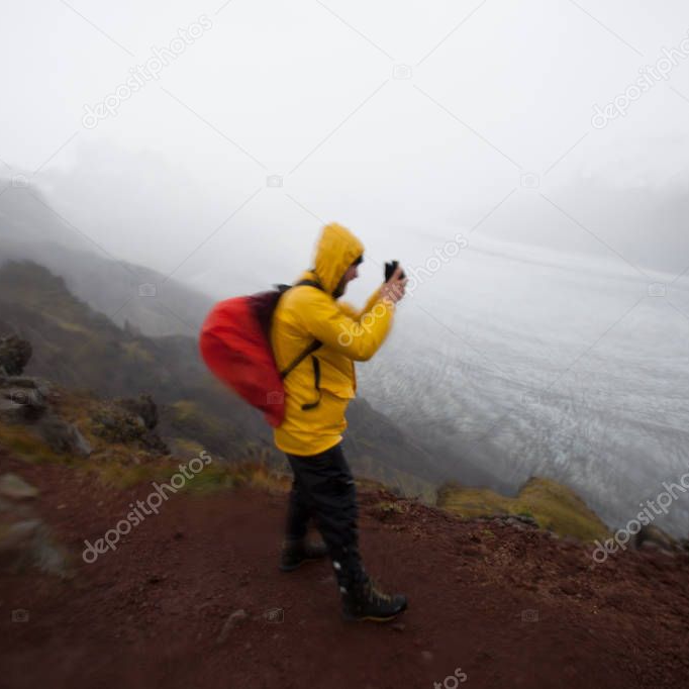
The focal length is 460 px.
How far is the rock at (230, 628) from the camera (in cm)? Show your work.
Edges: (245, 610), (216, 642)
Real span ≈ 36.3 cm
Span in the image = √((245 - 216)² + (642 - 610)²) = 43 px
Distance from the camera = focal length × real span / span in the image = 460 × 36.3 / 43 = 388.3 cm
